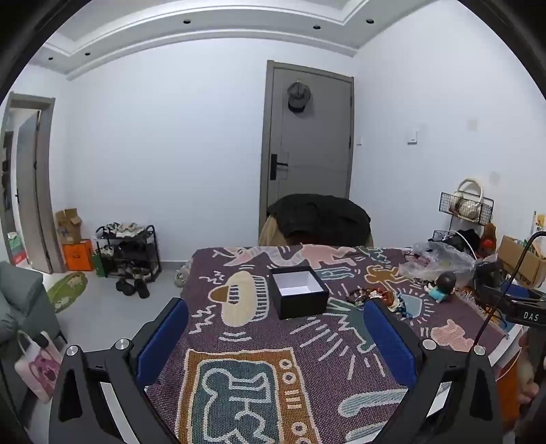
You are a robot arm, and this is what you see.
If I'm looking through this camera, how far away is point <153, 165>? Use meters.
Roughly 1.592 meters.
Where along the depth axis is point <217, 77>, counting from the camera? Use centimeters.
Roughly 142.2 centimeters.
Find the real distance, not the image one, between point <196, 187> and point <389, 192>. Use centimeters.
Roughly 159.8 centimeters.
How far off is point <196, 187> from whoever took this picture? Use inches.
Roughly 68.7 inches.
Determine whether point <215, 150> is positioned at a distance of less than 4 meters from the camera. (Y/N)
Y.
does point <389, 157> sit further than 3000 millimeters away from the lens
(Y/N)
N.
